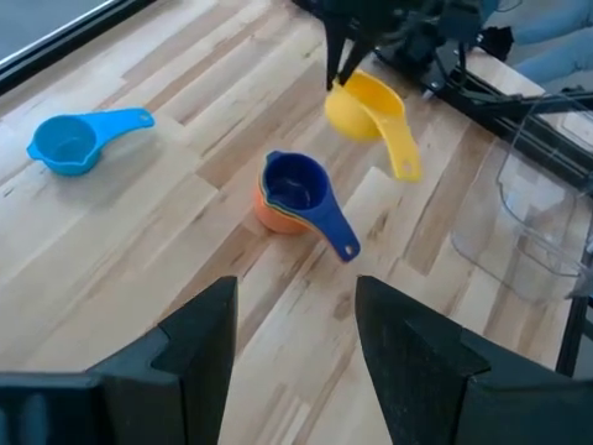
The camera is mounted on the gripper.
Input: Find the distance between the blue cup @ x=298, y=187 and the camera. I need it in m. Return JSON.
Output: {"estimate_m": 0.480}
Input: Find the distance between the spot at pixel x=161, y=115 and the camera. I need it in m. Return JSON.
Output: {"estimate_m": 0.503}
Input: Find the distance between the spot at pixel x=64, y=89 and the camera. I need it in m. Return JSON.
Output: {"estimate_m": 0.479}
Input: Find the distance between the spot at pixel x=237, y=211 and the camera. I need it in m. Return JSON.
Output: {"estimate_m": 0.473}
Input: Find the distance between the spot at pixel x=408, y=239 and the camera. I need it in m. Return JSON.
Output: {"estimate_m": 0.527}
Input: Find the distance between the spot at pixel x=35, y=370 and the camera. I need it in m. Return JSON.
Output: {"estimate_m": 0.341}
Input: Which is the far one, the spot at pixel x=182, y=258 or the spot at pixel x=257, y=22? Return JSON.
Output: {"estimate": "spot at pixel x=257, y=22"}
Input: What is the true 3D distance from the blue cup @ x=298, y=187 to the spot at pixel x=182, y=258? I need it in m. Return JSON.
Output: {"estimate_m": 0.159}
